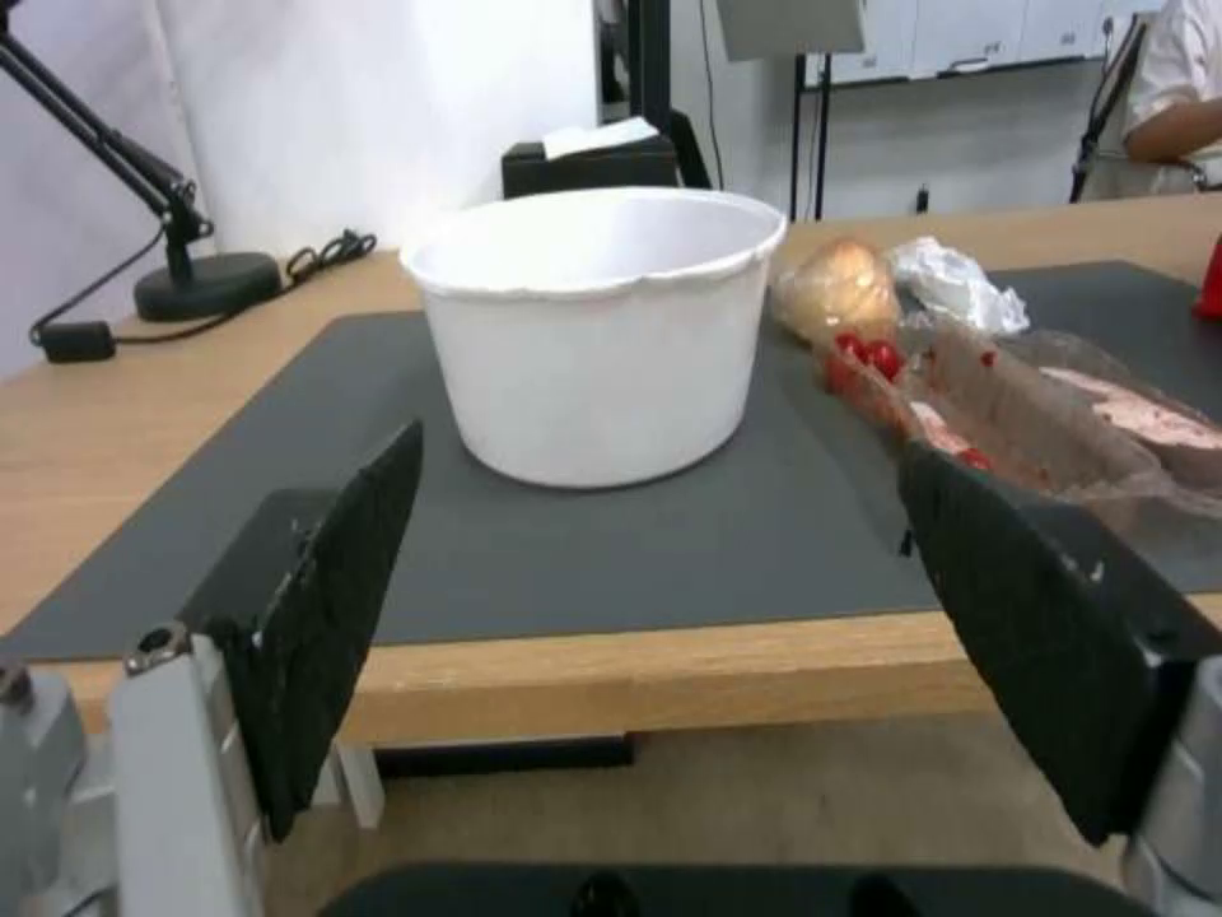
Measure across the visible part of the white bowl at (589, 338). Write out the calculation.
Actual size ≈ 18.2 cm
Edges: (439, 352), (758, 324)
Size in the image = √((758 − 439)² + (352 − 324)²) = 320 px
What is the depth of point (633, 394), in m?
0.330
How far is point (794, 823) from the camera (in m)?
1.114
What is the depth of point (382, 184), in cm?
85.3
